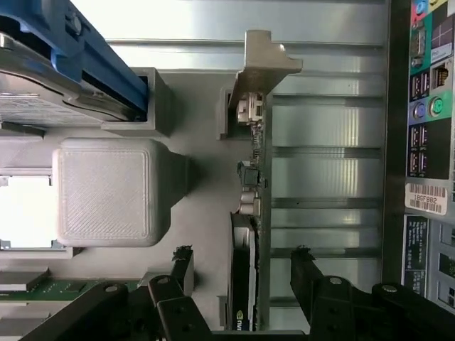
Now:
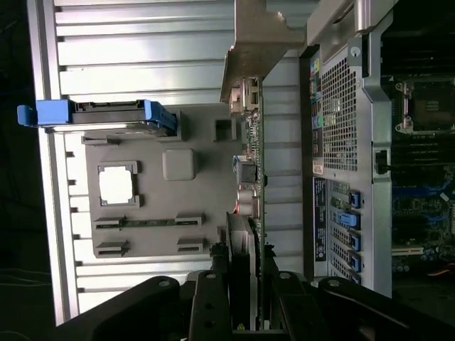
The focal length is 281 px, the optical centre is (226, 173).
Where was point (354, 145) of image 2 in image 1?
out of view
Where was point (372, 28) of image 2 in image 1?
out of view
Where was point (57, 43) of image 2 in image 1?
out of view
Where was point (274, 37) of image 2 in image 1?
moved
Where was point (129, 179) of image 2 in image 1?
[54, 202]
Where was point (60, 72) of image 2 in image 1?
out of view
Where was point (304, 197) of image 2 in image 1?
[385, 248]
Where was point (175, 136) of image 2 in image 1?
[143, 123]
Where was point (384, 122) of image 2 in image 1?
out of view
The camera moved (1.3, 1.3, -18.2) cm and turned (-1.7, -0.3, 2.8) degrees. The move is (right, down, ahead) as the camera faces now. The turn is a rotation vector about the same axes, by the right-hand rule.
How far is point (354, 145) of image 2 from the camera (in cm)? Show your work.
In image 1: out of view, so can't triangulate
Estimated depth ≈ 26.2 cm
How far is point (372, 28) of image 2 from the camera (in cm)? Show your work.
In image 1: out of view, so can't triangulate
Estimated depth ≈ 23.1 cm
